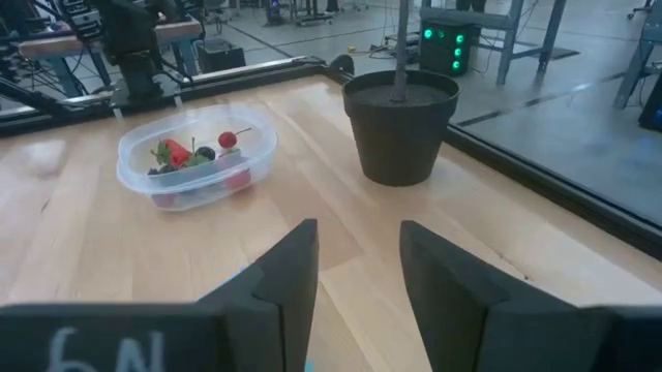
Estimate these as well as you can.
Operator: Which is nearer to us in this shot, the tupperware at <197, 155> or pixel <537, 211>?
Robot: pixel <537, 211>
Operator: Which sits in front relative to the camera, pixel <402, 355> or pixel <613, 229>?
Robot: pixel <402, 355>
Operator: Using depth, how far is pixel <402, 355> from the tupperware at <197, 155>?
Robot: 0.323 m
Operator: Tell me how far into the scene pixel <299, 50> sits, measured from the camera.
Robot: 3.573 m
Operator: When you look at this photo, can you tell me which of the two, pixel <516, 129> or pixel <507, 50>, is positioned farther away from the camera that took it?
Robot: pixel <507, 50>
